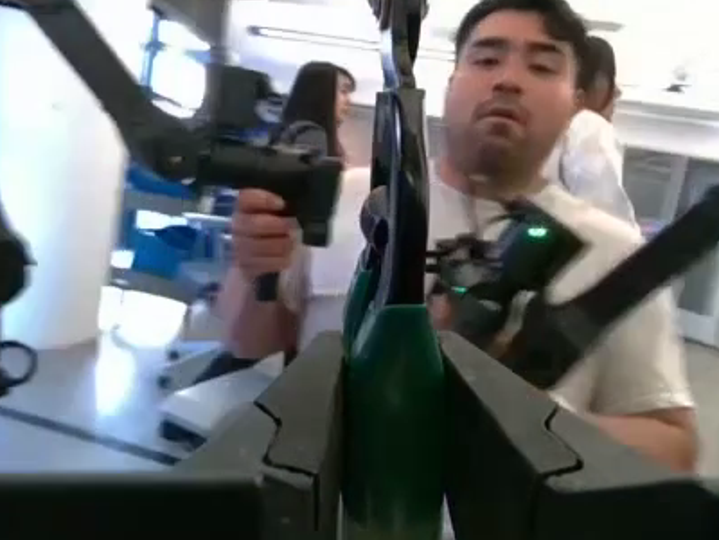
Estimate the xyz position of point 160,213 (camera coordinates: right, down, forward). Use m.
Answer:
(-1.246, -0.356, 3.573)

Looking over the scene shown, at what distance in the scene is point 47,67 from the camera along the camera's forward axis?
2.640 meters

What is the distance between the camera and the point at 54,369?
265.6 cm

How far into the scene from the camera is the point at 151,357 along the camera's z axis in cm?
305.3

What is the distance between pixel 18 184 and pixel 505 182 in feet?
8.924

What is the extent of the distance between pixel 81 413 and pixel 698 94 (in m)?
4.993

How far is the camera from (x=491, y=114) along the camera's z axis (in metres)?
0.760

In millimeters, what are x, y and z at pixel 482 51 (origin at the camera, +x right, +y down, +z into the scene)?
(162, -289, 769)

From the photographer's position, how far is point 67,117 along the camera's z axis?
270.2cm

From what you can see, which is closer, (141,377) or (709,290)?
(141,377)

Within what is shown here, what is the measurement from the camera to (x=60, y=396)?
7.834 ft

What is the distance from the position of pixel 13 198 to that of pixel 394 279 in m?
3.191

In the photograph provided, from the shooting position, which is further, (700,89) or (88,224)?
(700,89)

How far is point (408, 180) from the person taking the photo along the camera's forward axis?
85 millimetres

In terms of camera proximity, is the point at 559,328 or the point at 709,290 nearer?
the point at 559,328

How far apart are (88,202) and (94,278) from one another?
1.345 feet

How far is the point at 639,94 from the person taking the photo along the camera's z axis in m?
5.024

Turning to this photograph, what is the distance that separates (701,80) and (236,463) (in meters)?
5.664

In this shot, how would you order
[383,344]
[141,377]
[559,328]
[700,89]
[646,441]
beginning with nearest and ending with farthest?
[383,344] < [559,328] < [646,441] < [141,377] < [700,89]

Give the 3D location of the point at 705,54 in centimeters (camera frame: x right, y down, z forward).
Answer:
(263.1, -164.0, 449.1)

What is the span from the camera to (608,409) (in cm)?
71.9

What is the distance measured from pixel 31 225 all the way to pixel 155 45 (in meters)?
2.023

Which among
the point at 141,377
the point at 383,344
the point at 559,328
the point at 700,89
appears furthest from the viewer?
the point at 700,89
